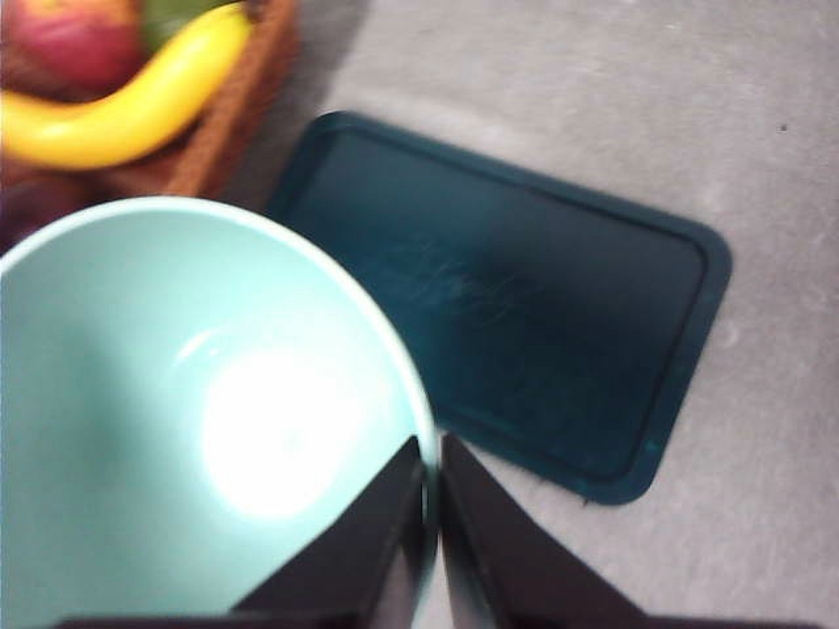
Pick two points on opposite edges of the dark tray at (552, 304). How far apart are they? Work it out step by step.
True size: about 24.9 cm
Opposite edges: (289, 227), (690, 379)
Apparent size = sqrt((690 - 289)^2 + (379 - 227)^2) = 429 px
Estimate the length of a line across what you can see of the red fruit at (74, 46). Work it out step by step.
True size: about 6.9 cm
Opposite edges: (19, 46), (140, 46)
Apparent size = 140 - 19 = 121 px
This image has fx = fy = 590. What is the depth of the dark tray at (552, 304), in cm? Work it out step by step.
Depth = focal length * true size / apparent size = 590 * 24.9 / 429 = 34.2 cm
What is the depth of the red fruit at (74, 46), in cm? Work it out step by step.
Depth = focal length * true size / apparent size = 590 * 6.9 / 121 = 33.6 cm
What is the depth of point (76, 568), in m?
0.15
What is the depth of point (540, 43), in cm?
37.3
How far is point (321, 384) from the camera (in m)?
0.17
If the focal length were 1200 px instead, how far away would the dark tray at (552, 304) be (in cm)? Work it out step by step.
Depth = focal length * true size / apparent size = 1200 * 24.9 / 429 = 69.7 cm
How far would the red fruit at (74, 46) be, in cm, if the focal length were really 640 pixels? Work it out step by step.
Depth = focal length * true size / apparent size = 640 * 6.9 / 121 = 36.5 cm
